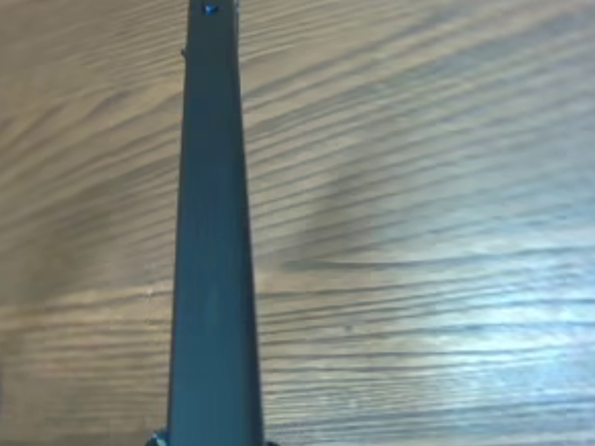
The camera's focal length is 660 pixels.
Compute the depth of the point at [589, 174] in camera coordinates.
A: 0.294 metres
B: 0.850 metres
C: 0.500 metres
A
Say the depth of the point at [449, 88].
A: 2.742 metres
B: 0.322 metres
C: 1.343 metres
D: 0.658 metres
B
Okay, how far behind the point at [463, 257] does the point at [60, 308] sit?
A: 0.072 metres
B: 0.178 metres
C: 0.046 metres
D: 0.113 metres
C
How far does the point at [406, 82] lie from the point of view of this shot?
A: 0.542 metres
B: 0.895 metres
C: 0.329 metres
D: 0.199 metres
C
